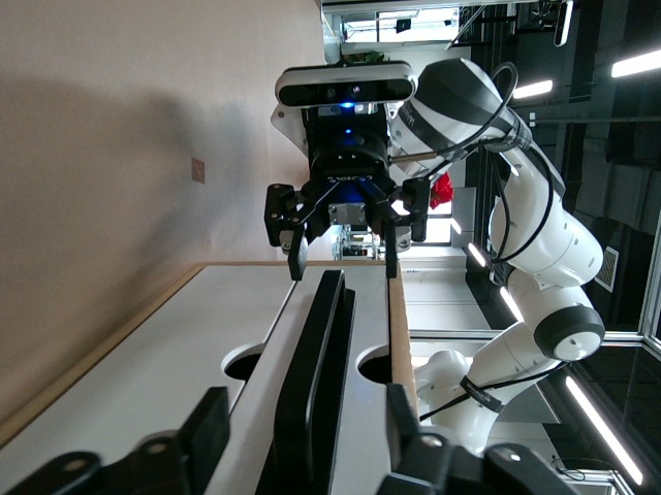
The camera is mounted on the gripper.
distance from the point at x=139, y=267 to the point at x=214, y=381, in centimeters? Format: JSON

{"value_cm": 13.4}

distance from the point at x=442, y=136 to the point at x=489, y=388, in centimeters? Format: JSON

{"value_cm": 54.5}

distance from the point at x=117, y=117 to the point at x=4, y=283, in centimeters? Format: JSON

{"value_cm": 14.4}

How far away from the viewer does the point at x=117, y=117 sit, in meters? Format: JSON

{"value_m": 0.289}

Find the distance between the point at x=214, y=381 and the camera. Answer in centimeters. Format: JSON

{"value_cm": 23.2}

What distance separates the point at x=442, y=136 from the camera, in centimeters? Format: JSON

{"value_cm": 51.0}

